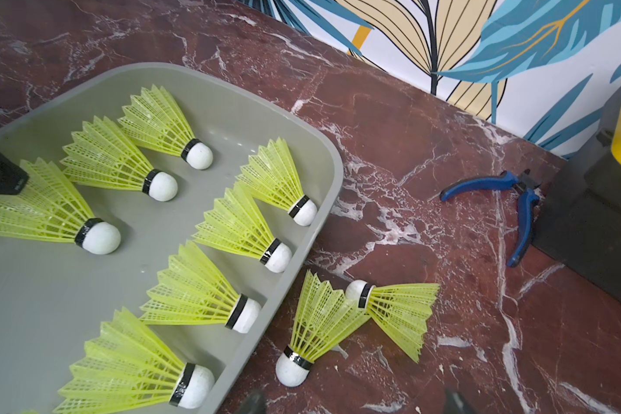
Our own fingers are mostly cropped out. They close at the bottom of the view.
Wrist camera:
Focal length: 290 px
sideways move needed to align with the pliers? Round it.
right by 19 centimeters

Do you know how far the fingertips are from the shallow grey-beige plastic tray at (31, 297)? Round it.
29 centimeters

Robot, how far forward along the tool axis is the pliers from your fingertips? Round it.
30 centimeters

